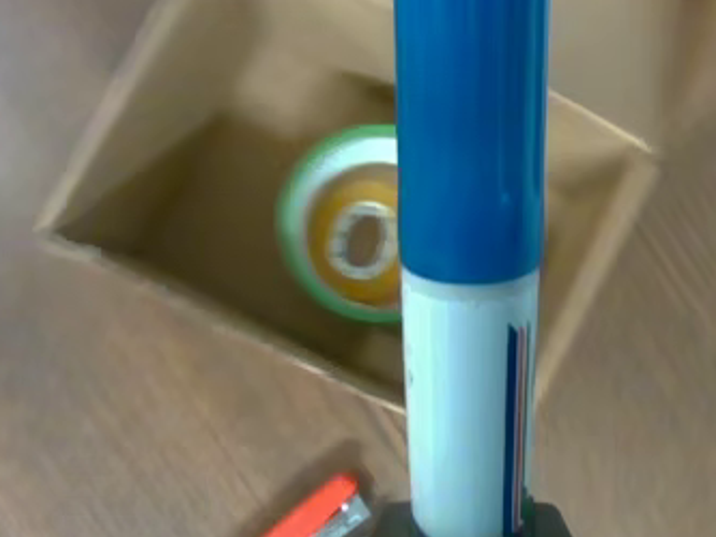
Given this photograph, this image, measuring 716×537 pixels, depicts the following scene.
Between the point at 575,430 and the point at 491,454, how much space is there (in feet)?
1.004

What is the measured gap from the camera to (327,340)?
366mm

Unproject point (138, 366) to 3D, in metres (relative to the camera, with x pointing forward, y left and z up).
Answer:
(0.368, 0.107, -0.049)

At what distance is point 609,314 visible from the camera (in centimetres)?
36.4

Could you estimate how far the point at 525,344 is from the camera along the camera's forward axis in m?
0.075

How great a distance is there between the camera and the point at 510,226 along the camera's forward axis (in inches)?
2.77

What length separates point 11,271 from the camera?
37.3 centimetres

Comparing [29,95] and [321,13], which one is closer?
[321,13]

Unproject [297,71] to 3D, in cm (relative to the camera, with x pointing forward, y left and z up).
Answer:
(37.8, 3.0, 10.3)

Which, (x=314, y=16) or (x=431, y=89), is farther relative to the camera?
(x=314, y=16)

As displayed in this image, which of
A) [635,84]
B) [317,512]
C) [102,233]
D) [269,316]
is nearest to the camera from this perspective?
[635,84]

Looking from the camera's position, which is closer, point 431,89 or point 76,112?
point 431,89

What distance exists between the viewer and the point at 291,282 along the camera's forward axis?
0.368m

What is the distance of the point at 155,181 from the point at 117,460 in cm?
13.9

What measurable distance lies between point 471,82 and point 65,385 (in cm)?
34.6

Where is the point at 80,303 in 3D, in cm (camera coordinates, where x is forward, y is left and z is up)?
(37.1, 13.5, -1.8)

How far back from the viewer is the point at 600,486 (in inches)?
14.01

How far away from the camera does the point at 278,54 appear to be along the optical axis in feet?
1.242

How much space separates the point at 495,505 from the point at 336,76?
32.6 cm

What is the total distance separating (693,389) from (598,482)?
7.3cm

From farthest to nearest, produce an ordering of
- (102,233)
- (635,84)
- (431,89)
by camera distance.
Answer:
(102,233) → (635,84) → (431,89)

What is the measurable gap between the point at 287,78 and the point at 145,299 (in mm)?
134

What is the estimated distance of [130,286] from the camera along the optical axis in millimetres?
371
